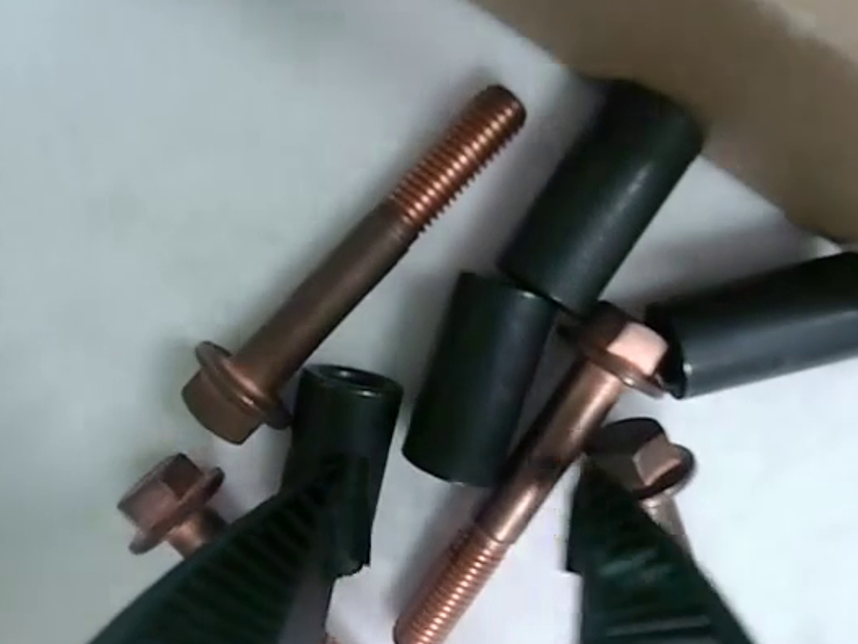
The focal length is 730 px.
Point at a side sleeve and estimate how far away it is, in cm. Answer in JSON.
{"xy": [772, 321], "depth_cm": 11.3}
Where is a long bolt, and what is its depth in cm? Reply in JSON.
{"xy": [365, 247], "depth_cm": 12.3}
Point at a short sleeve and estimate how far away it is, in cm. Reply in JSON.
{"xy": [342, 417], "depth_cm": 12.3}
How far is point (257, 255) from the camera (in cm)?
12.7
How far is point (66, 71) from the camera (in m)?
0.121
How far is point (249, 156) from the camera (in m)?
0.124
